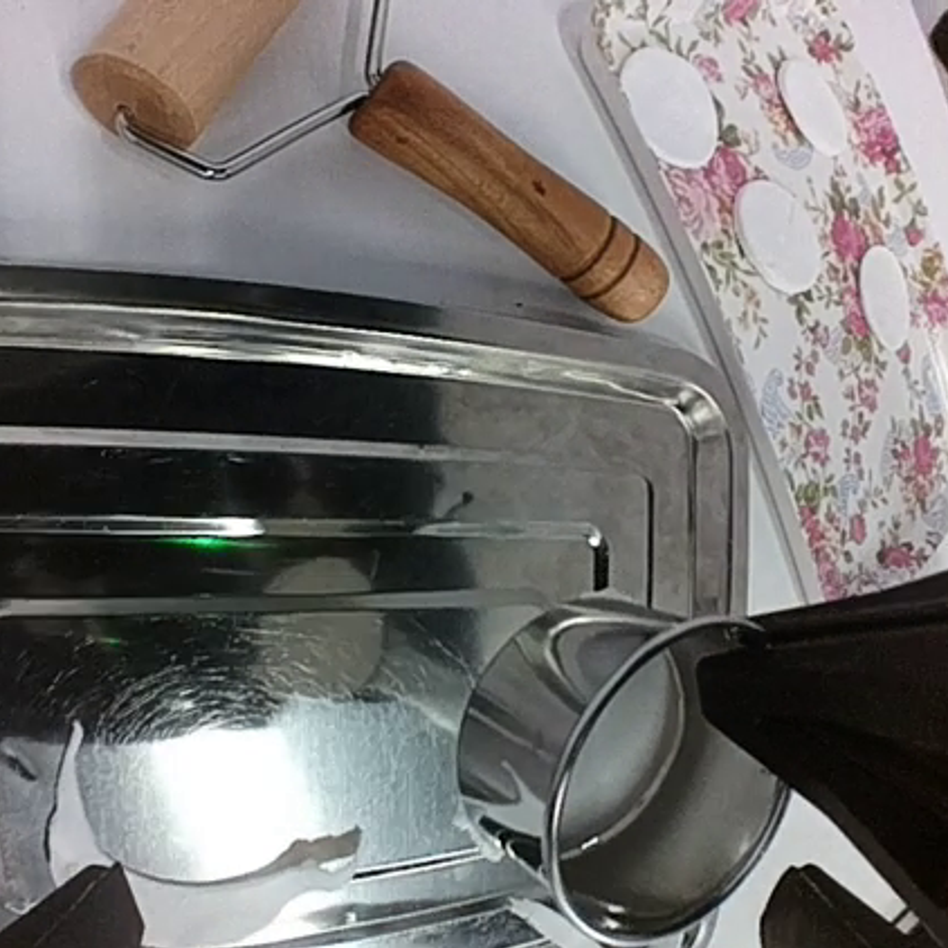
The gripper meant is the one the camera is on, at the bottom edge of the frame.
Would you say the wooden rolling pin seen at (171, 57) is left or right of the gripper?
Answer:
left
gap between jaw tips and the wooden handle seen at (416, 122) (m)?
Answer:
0.198m
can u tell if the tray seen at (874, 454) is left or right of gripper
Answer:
right
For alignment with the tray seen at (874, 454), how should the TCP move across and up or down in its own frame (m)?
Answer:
0.203m right, 0.027m down
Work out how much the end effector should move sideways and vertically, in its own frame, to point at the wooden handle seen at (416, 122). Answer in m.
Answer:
0.013m left, 0.106m up
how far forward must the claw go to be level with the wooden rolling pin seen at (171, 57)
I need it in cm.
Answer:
12.7cm
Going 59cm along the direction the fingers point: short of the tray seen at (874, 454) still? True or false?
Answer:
false
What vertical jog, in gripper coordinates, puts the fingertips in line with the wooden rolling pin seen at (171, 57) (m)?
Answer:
0.124m up
